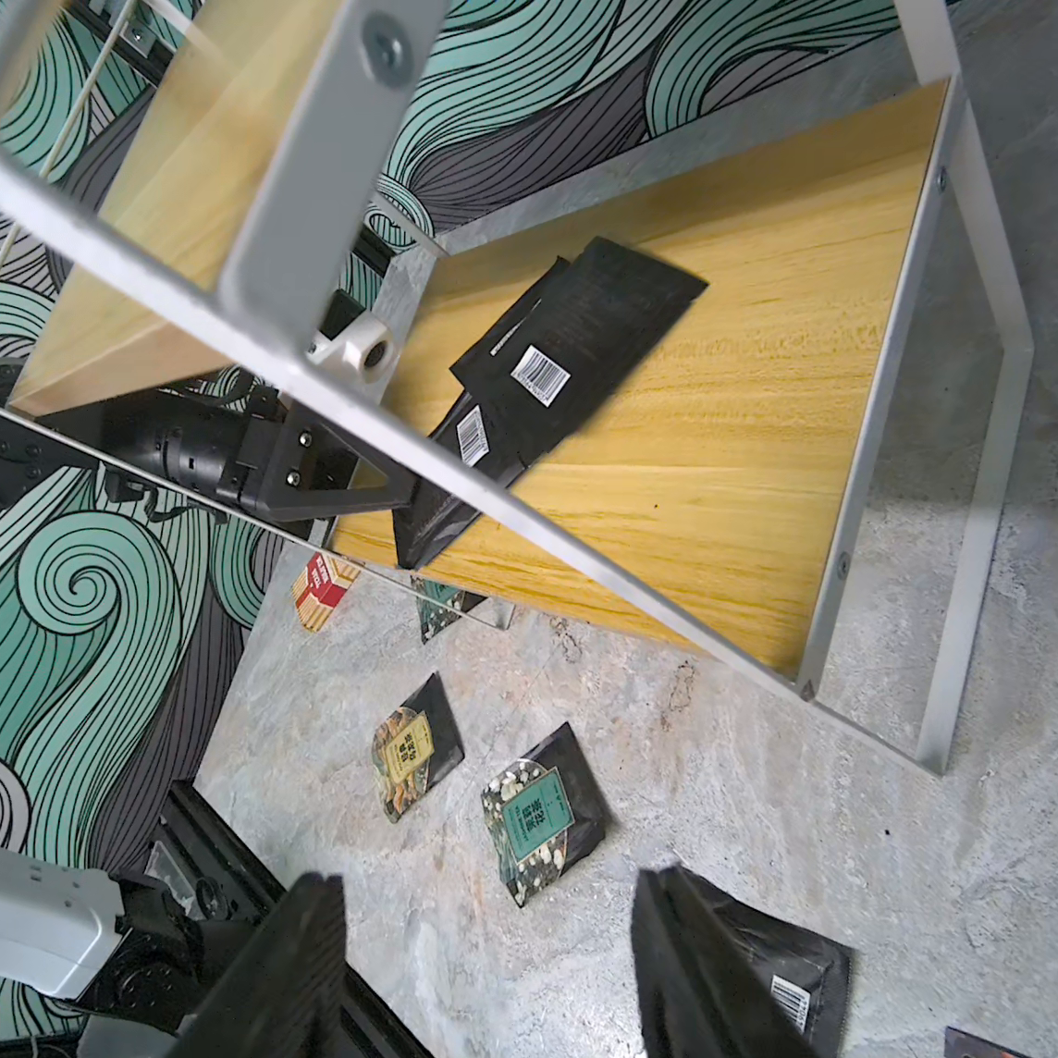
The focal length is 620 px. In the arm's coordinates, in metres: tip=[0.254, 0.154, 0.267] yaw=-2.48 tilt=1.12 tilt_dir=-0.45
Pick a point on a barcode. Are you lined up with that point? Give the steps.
Barcode: at (543, 375)
Going straight down, the gripper lands at: (893, 899)
Error right in the image ≈ -0.052 m
Error up in the image ≈ 0.195 m
Image right, in the arm's axes = (cos(yaw), sin(yaw)) = (cos(-2.48), sin(-2.48)) = (-0.789, -0.614)
Image up, in the arm's axes = (-sin(yaw), cos(yaw)) = (0.614, -0.789)
Move = error right × image right + error up × image up = -0.052 × (-0.789, -0.614) + 0.195 × (0.614, -0.789) = (0.161, -0.122) m
Target = tip + move = (0.254, 0.154) + (0.161, -0.122) = (0.415, 0.032) m
Distance to move = √(0.161² + (-0.122)²) = 0.202 m
Lined up (within 0.02 m)? 0.202 ≥ 0.02, so no
